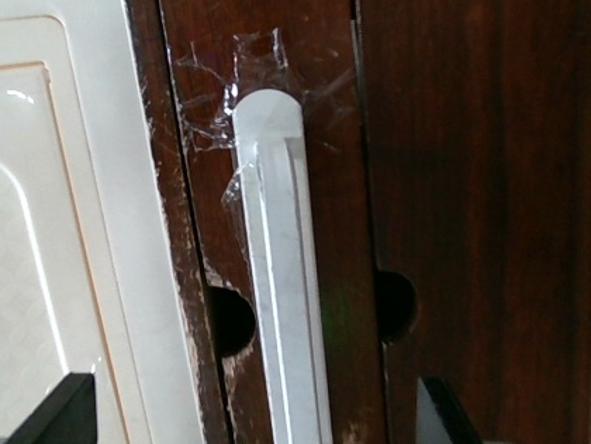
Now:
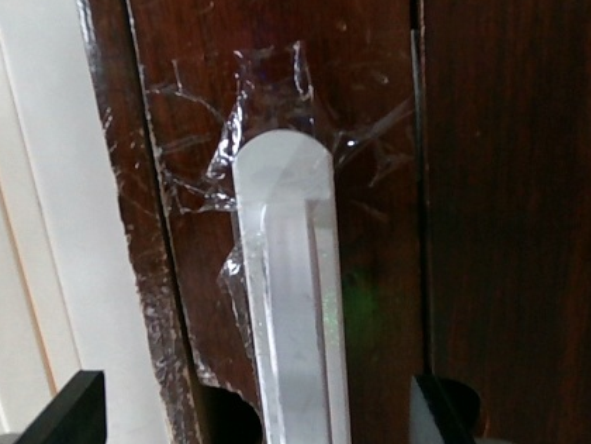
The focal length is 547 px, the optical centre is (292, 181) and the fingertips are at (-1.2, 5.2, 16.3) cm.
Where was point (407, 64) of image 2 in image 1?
[350, 42]
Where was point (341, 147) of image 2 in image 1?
[307, 101]
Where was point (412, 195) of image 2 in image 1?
[357, 134]
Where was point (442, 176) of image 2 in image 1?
[377, 120]
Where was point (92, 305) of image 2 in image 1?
[126, 227]
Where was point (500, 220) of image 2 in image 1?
[418, 151]
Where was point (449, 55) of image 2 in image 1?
[377, 36]
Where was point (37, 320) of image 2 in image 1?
[83, 242]
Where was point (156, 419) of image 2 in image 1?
[174, 318]
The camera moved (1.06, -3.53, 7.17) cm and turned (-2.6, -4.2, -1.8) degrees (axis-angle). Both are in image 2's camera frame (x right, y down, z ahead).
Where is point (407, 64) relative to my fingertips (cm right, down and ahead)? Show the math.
Same point in image 1: (350, 42)
Lens distortion: small
Without the rotation = (350, 42) rotated by (2.6, 4.2, 1.8) degrees = (397, 16)
Parallax in y = 16 − 64 = -48 px
Pixels from centre = 16 − 181 = -165 px
Depth = (focal length × move down − pixels from centre × move ahead) / parallax = (547 × (-3.53) − (-165) × 7.17) / (-48) = (-1930.91 − (-1183.05)) / (-48) = -747.86 / (-48) = 15.6 cm
Right of the camera = (x − centre x) × depth / focal length = (407 − 292) × 15.6 / 547 = 3.3 cm
Down from the camera = (y − centre y) × depth / focal length = (64 − 181) × 15.6 / 547 = -3.3 cm
Offset = (right, down, depth) − fingertips = (3.3, -3.3, 15.6) − (-1.2, 5.2, 16.3) = (4.5, -8.5, -0.7) cm
Would the fingertips close on that exact spot? no
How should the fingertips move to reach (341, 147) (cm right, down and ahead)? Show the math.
Same point in image 1: (307, 101)
Lens distortion: small
Without the rotation = (307, 101) rotated by (2.6, 4.2, 1.8) degrees = (350, 76)
Parallax in y = 76 − 147 = -71 px
Pixels from centre = 76 − 181 = -105 px
Depth = (focal length × move down − pixels from centre × move ahead) / parallax = (547 × (-3.53) − (-105) × 7.17) / (-71) = (-1930.91 − (-752.85)) / (-71) = -1178.06 / (-71) = 16.6 cm
Right of the camera = (x − centre x) × depth / focal length = (341 − 292) × 16.6 / 547 = 1.5 cm
Down from the camera = (y − centre y) × depth / focal length = (147 − 181) × 16.6 / 547 = -1.0 cm
Offset = (right, down, depth) − fingertips = (1.5, -1.0, 16.6) − (-1.2, 5.2, 16.3) = (2.7, -6.2, 0.3) cm
Would the fingertips close on that exact spot? no
